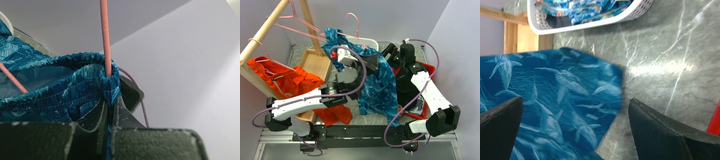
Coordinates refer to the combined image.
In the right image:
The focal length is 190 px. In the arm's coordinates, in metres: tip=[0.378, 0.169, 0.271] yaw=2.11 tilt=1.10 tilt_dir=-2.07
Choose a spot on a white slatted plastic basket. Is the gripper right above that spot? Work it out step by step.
White slatted plastic basket: pixel (639, 2)
Spot straight below the gripper: (681, 89)
Gap right in the image ≈ -0.033 m
Gap up in the image ≈ 0.141 m
Image right, in the arm's axes = (cos(yaw), sin(yaw)) = (cos(2.11), sin(2.11)) = (-0.513, 0.858)
Image up, in the arm's axes = (-sin(yaw), cos(yaw)) = (-0.858, -0.513)
Move = gap right × image right + gap up × image up = -0.033 × (-0.513, 0.858) + 0.141 × (-0.858, -0.513) = (-0.104, -0.101) m
Target = tip + move = (0.378, 0.169) + (-0.104, -0.101) = (0.274, 0.068) m
Length of the move = √((-0.104)² + (-0.101)²) = 0.145 m
Lined up (within 0.02 m)? 0.145 ≥ 0.02, so no
